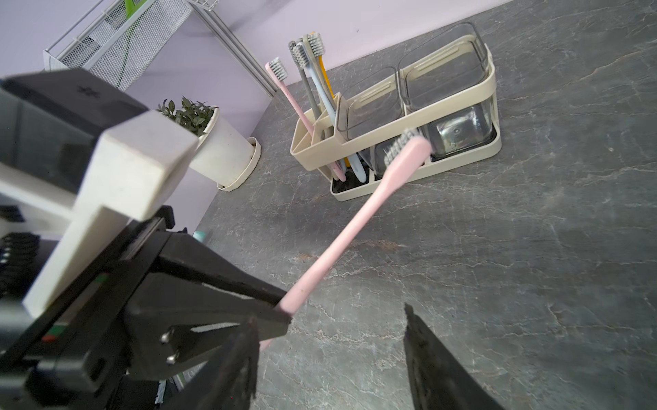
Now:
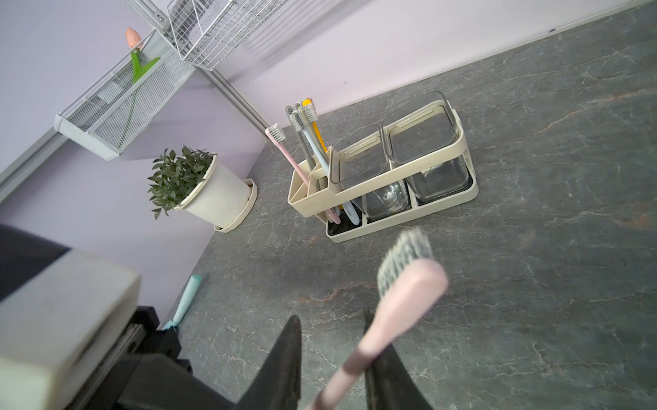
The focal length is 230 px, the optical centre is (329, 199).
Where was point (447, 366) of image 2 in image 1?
[451, 324]
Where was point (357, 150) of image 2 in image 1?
[368, 99]
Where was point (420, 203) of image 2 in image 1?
[434, 159]
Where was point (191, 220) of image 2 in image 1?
[194, 177]
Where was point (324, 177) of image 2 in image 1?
[331, 127]
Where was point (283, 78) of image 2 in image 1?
[289, 24]
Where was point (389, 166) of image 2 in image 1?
[404, 111]
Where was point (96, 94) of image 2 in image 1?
[88, 35]
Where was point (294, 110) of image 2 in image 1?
[298, 43]
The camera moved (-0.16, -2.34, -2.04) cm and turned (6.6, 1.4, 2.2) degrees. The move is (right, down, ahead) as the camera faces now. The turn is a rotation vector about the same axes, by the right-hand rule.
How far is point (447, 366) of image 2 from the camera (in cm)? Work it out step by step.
Same point in image 1: (451, 324)
Lens distortion: small, but non-square pixels can throw off triangulation
Depth by eye ≈ 22.4 cm
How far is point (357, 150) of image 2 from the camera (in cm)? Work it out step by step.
Same point in image 1: (368, 99)
Lens distortion: small, but non-square pixels can throw off triangulation
Depth by eye ≈ 31.8 cm
